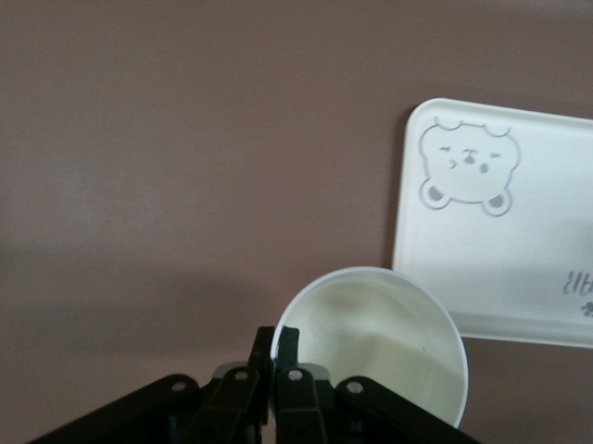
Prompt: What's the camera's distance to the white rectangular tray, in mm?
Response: 348

